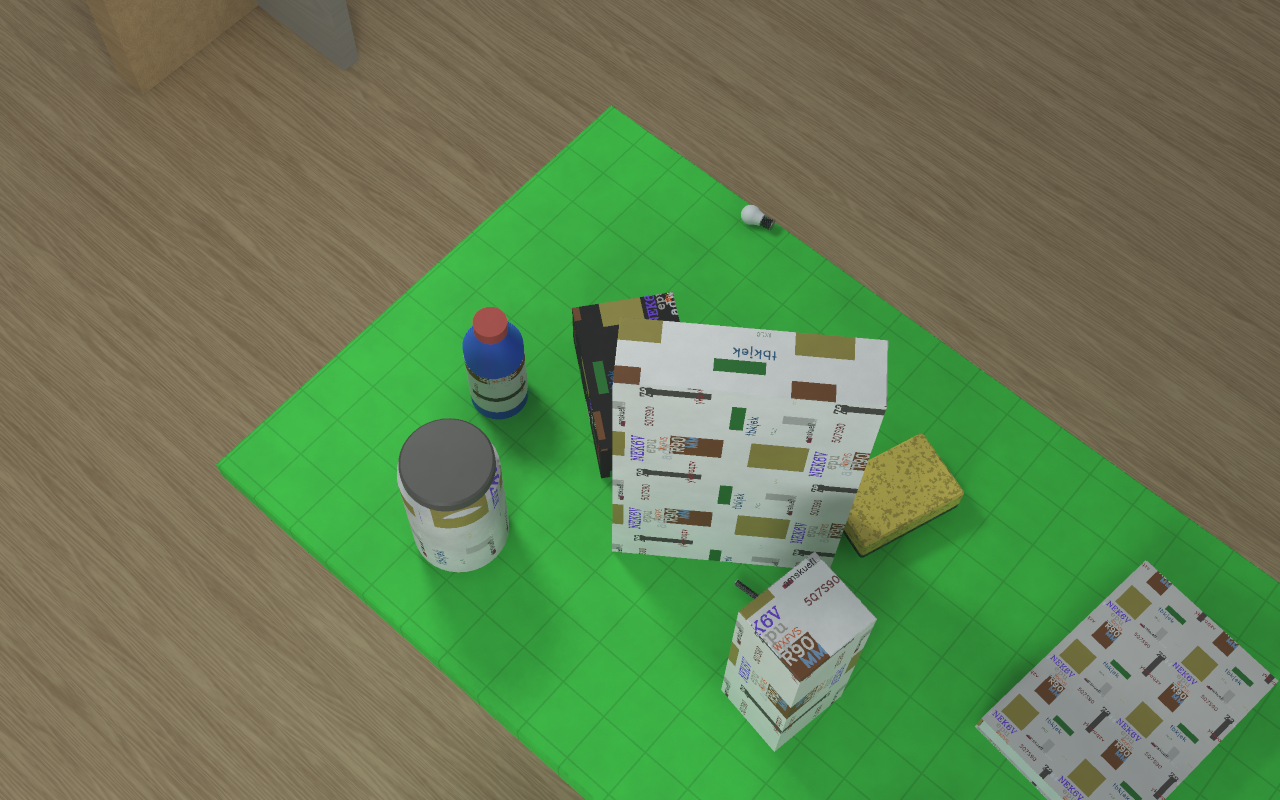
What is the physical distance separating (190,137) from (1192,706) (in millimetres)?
1825

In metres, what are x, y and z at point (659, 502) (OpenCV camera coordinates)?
(0.016, 0.084, 1.283)

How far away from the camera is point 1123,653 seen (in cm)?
132.7

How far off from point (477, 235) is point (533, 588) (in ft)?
1.23

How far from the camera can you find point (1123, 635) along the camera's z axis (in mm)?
1334

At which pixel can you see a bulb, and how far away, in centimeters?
(756, 217), 153.6 centimeters

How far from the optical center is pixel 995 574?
1387 mm

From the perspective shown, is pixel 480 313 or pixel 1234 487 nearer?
pixel 480 313

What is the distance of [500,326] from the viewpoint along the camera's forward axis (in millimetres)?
1338

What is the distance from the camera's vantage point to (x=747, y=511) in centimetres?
128.3

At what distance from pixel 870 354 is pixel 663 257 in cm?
45.5

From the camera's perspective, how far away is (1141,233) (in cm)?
246.1

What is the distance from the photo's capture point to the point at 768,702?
48.60 inches

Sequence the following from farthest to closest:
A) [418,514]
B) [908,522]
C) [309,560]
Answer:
1. [309,560]
2. [908,522]
3. [418,514]

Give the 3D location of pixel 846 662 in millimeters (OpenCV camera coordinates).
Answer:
(161, 204, 1212)

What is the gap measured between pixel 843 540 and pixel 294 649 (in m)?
1.00

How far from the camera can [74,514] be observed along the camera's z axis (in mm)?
2213

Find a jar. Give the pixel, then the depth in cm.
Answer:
(453, 494), 125.2 cm

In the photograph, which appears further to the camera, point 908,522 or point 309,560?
point 309,560
